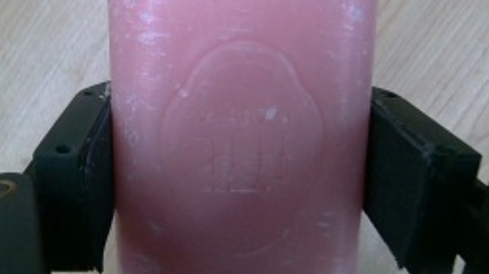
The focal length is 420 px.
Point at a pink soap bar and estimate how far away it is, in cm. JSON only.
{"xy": [244, 23], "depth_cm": 7.4}
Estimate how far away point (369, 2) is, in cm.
7.4
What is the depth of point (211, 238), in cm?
8.3
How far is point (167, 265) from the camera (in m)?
0.09
